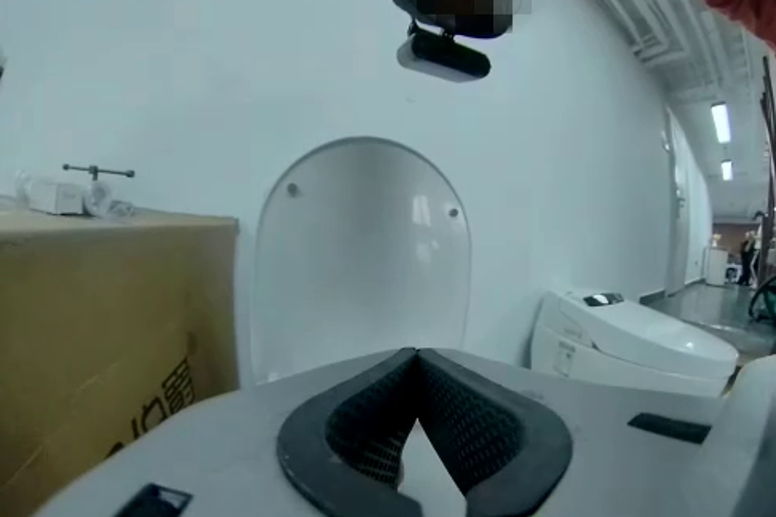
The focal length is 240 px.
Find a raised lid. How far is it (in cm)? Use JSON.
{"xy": [361, 251], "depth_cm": 36.7}
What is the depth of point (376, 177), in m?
0.381
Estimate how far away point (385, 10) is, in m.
0.606
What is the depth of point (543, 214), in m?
0.854
